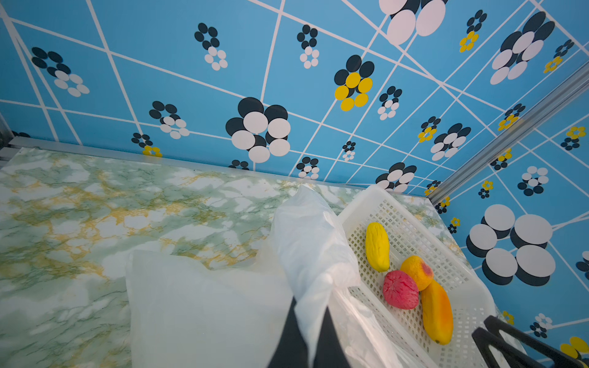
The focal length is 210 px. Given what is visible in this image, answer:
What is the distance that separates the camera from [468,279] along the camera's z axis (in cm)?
47.6

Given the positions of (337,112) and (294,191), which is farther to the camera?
(294,191)

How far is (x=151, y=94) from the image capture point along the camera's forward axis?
1.289 ft

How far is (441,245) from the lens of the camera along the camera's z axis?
495 mm

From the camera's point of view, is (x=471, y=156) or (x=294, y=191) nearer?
(x=294, y=191)

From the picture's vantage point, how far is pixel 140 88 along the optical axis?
38.1 centimetres

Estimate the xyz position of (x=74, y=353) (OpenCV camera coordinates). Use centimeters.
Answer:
(-28.5, 20.9, 25.4)

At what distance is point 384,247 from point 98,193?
58.3 cm

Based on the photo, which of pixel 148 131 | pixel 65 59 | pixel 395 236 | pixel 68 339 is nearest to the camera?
pixel 68 339

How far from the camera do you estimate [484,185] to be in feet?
2.327

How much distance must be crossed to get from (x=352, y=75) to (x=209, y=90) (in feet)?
0.978

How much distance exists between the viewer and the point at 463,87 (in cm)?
51.5

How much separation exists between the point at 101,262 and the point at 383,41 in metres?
0.600

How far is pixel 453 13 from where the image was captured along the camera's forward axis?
0.393 metres

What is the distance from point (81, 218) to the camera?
0.338m

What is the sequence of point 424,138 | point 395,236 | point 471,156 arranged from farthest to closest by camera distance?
1. point 471,156
2. point 424,138
3. point 395,236

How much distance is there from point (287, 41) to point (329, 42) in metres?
0.078

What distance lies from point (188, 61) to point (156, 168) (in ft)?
0.737

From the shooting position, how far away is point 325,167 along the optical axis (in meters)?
0.628

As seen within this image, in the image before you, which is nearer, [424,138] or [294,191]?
[294,191]

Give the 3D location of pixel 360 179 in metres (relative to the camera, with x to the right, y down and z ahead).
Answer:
(0.180, 0.027, 0.697)

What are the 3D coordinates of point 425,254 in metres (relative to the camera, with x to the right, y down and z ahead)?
(0.296, 0.196, 0.515)

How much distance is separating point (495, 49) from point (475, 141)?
29.5cm
